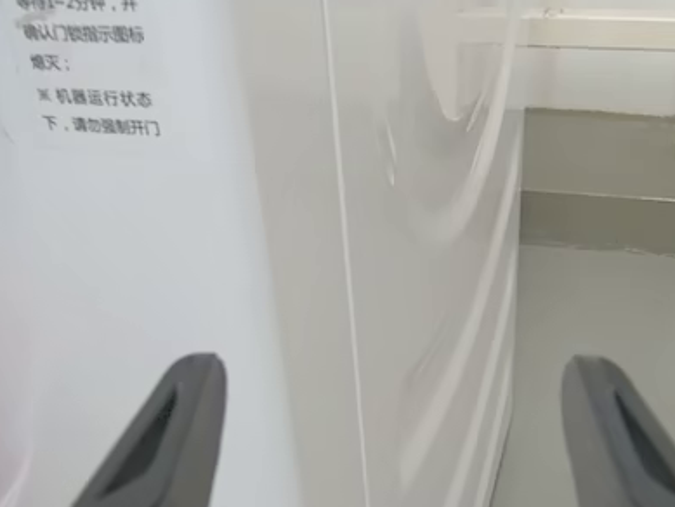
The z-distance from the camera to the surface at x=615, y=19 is 111.0 centimeters.
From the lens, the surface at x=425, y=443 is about 40.1 centimeters away.
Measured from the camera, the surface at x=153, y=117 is 19.1 centimeters away.
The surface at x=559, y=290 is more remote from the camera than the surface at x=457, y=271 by 56.4 centimeters.
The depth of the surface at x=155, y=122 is 19.2 centimeters.
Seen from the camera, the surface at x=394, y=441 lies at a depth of 34.1 centimeters.
